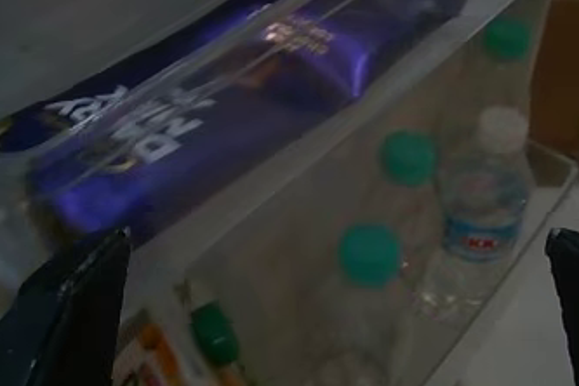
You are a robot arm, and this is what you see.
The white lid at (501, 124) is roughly 3.1cm across.
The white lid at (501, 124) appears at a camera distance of 42.1cm.
